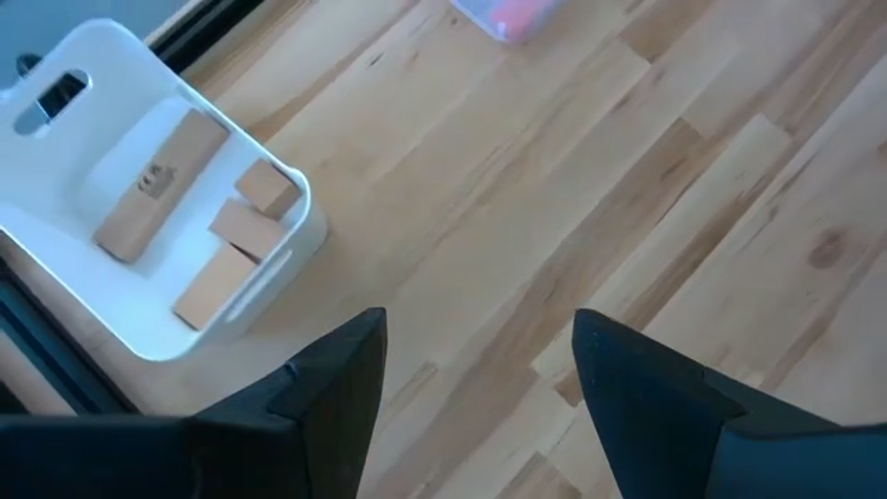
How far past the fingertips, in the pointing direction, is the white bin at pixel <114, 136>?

10.2 in.

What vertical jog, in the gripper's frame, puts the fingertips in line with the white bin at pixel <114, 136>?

Up 0.9 in.

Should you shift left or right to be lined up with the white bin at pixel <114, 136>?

Left.

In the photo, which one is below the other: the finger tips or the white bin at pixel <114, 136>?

The finger tips.

